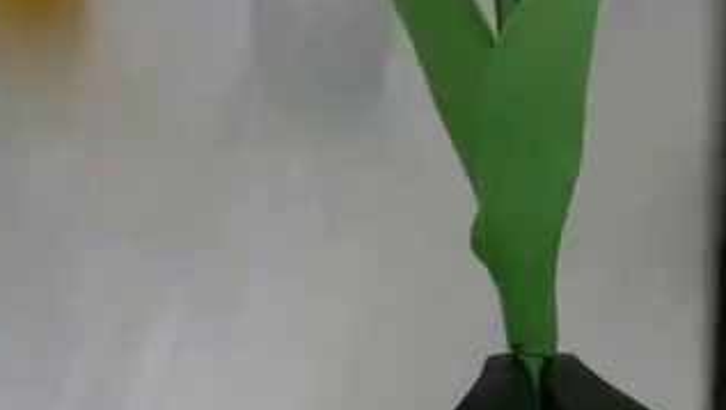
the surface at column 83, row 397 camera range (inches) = 11.5
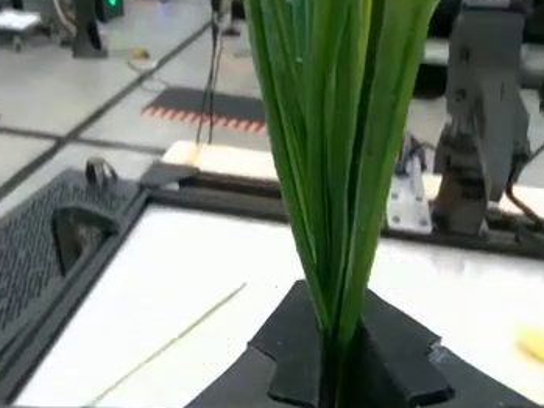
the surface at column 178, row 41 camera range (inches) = 163.8
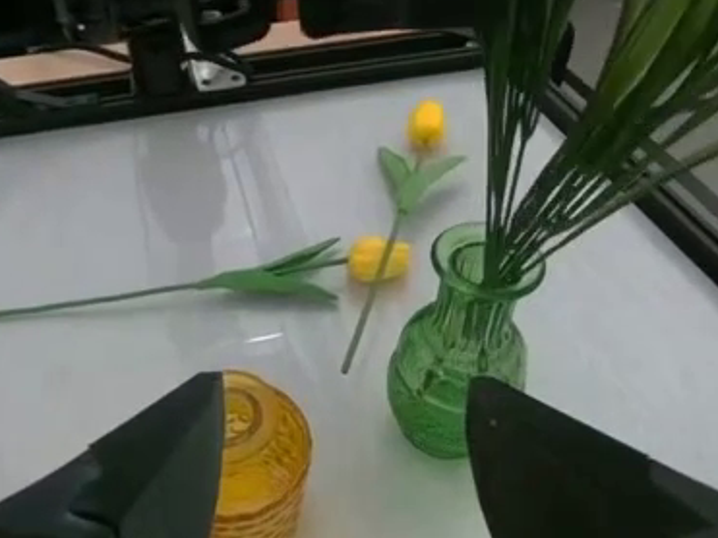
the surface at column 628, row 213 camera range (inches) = 20.7
